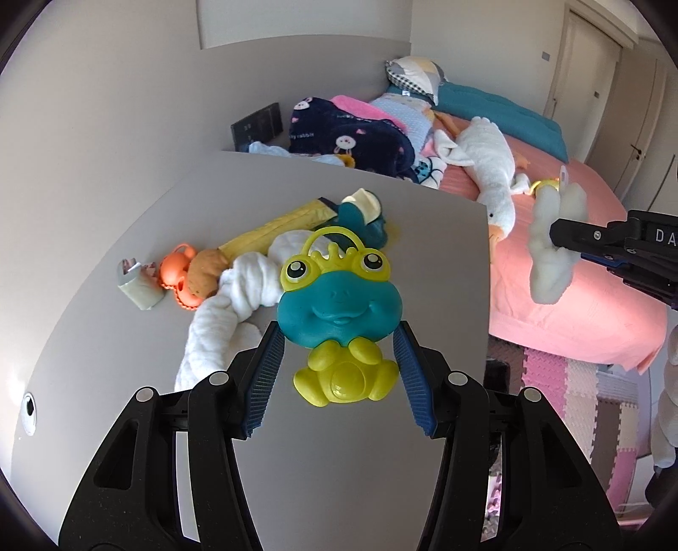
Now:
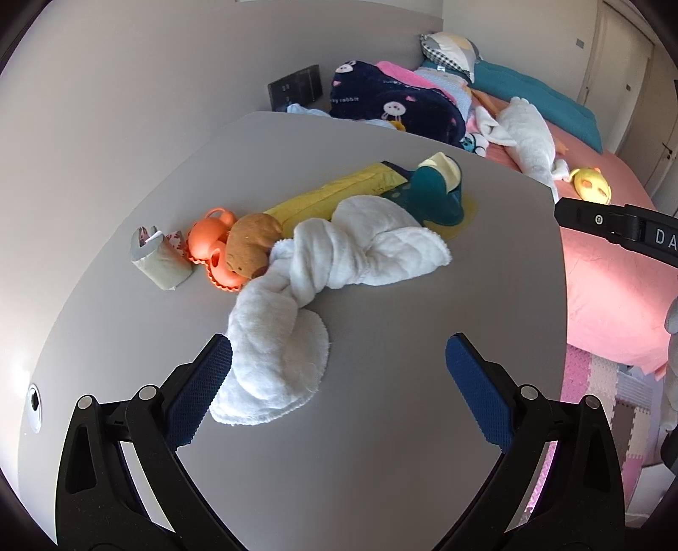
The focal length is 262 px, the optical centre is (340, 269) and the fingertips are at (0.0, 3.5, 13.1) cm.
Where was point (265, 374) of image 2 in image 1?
[211, 366]
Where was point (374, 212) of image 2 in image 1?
[302, 245]
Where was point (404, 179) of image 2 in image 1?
[334, 213]
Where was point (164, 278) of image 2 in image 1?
[143, 300]
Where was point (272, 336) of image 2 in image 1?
[217, 339]
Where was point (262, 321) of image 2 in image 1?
[211, 329]
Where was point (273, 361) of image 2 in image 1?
[217, 356]
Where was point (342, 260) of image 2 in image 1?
[270, 284]
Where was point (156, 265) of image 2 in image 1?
[137, 289]
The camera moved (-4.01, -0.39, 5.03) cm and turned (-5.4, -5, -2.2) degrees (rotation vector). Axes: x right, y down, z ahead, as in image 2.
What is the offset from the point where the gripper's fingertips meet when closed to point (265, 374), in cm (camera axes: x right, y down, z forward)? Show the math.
In image 1: (211, 366)
Lens distortion: too large to triangulate
Depth ≈ 11.8 cm
Right of the camera ≈ -3.7 cm
Down from the camera ≈ 5.2 cm
From the fingertips = (right, down, depth) - fingertips = (-3.7, 5.2, 11.8) - (0.0, 3.5, 13.1) = (-3.7, 1.7, -1.3) cm
Between the fingers? maybe
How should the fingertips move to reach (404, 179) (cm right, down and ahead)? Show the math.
In image 1: (334, 213)
Lens distortion: too large to triangulate
Depth ≈ 23.9 cm
Right of the camera ≈ 6.2 cm
Down from the camera ≈ -8.7 cm
From the fingertips = (right, down, depth) - fingertips = (6.2, -8.7, 23.9) - (0.0, 3.5, 13.1) = (6.2, -12.2, 10.8) cm
Between the fingers? no
